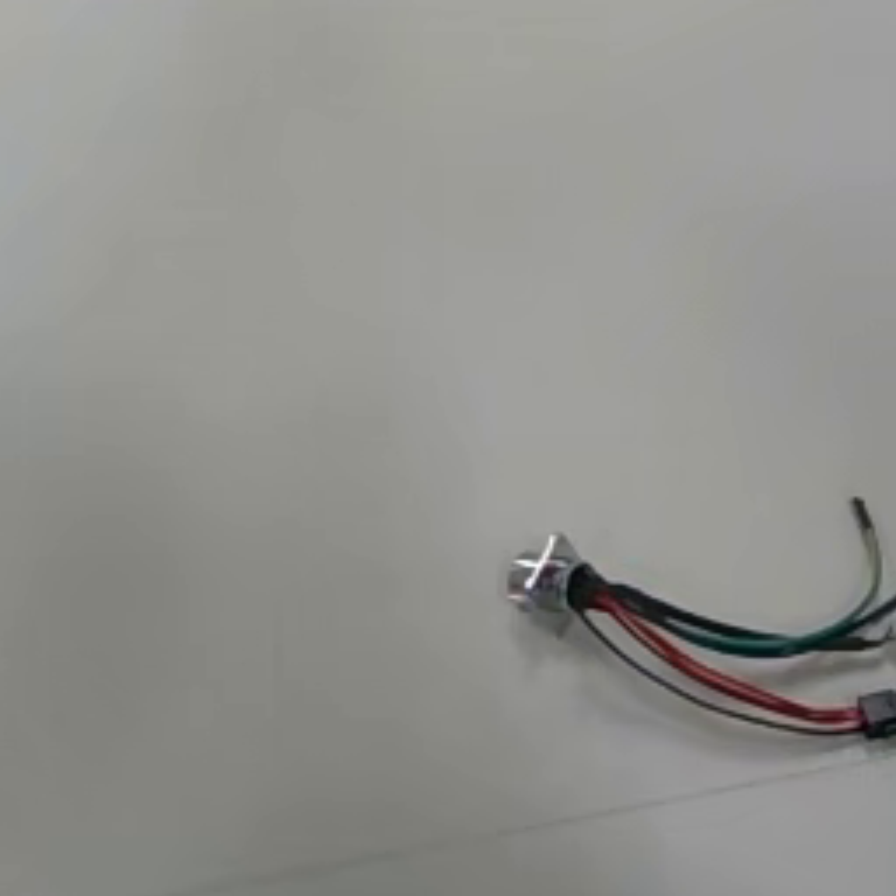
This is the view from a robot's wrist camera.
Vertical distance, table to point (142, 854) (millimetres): 0
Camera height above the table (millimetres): 470
